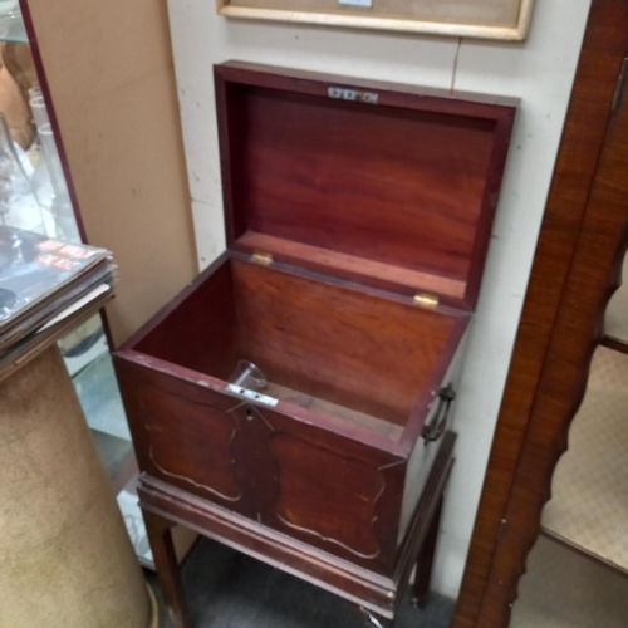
[INFO] farther from lens, the open lid or the wooden stand leg at (426, 559): the wooden stand leg
[INFO] farther from lens, the surface at (232, 447) or the surface at (374, 395): the surface at (374, 395)
[INFO] the surface at (297, 119) depth (from camera): 4.8 feet
[INFO] the surface at (94, 107) camera distance: 4.4 feet
[INFO] Distance (the open lid at (361, 177), the wooden stand leg at (426, 559)): 2.4 feet
